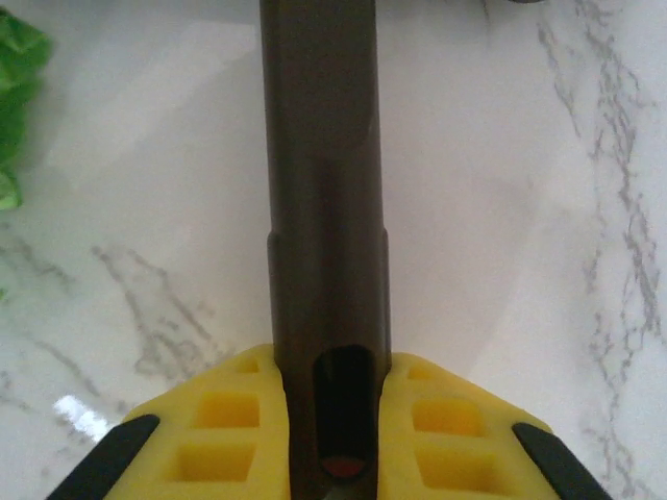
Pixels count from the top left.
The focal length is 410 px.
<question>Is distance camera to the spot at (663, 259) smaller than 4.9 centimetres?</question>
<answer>No.</answer>
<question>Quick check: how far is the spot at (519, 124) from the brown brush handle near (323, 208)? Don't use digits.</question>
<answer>Six centimetres.</answer>
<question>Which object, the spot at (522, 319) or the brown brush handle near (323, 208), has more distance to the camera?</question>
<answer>The spot at (522, 319).</answer>
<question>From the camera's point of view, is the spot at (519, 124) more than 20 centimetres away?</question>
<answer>No.</answer>
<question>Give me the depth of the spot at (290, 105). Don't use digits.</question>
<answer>Seven centimetres.</answer>
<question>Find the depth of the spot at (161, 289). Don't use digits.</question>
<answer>Nine centimetres.</answer>
